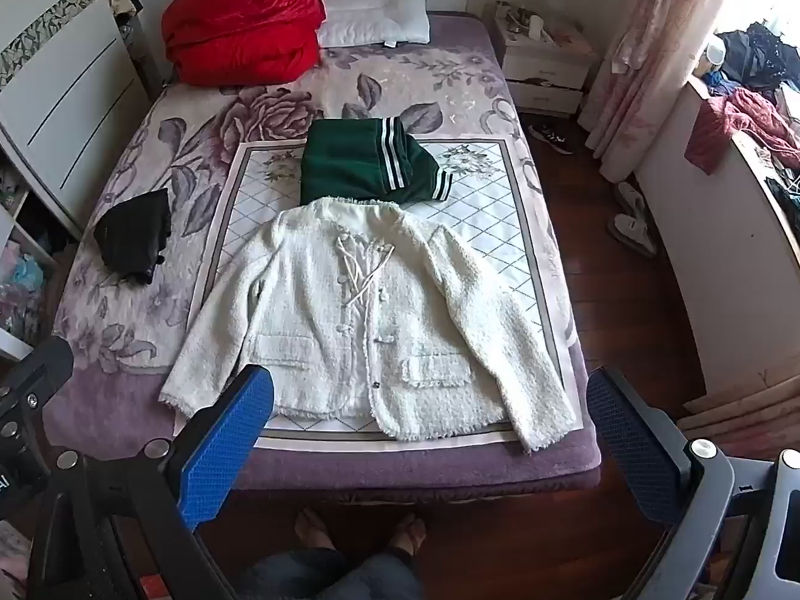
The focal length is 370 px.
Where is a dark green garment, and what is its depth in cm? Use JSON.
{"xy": [353, 159], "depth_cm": 93.8}
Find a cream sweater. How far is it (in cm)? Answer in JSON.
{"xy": [364, 307], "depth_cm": 79.8}
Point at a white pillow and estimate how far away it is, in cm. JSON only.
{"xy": [390, 16], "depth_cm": 140.3}
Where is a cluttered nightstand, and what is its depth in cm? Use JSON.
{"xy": [546, 71], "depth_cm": 168.1}
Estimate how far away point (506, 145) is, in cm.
112.3
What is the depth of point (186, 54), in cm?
105.1
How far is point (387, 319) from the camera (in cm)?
79.3
